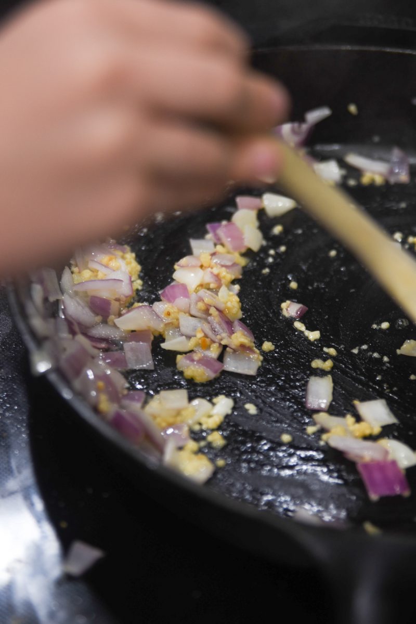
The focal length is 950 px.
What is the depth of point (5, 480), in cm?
28.4
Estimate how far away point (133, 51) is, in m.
0.224
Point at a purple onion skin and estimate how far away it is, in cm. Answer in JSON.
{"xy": [383, 478], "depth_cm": 28.5}
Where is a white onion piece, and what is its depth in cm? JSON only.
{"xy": [358, 449], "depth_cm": 29.2}
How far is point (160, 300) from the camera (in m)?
0.339
